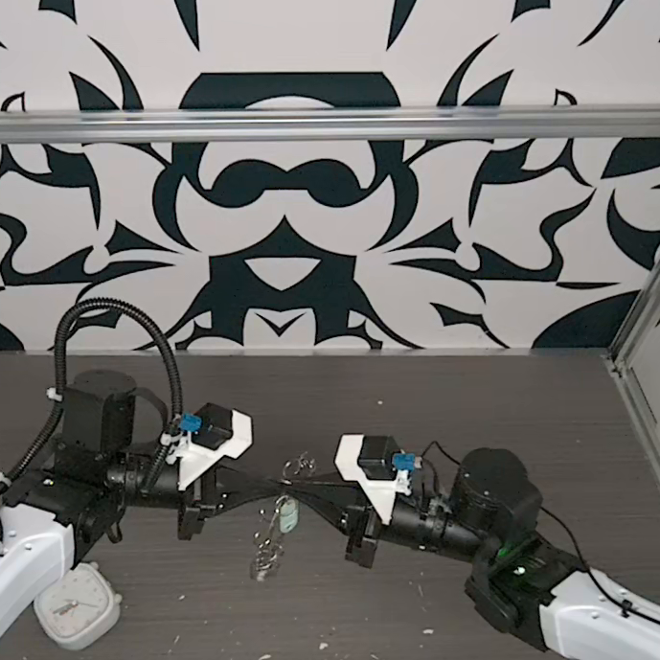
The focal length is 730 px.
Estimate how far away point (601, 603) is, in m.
0.566
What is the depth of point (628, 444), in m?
1.145
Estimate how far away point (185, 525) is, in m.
0.684
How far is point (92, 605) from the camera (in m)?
0.906
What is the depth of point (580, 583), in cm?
59.3
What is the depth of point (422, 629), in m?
0.927
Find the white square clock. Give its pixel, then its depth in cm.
(82, 613), 90.5 cm
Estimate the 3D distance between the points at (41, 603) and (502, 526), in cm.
58.7
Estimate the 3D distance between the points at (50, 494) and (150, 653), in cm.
37.5
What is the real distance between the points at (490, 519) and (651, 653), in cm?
15.1
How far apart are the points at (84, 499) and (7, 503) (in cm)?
6.3
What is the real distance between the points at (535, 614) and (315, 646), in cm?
37.3
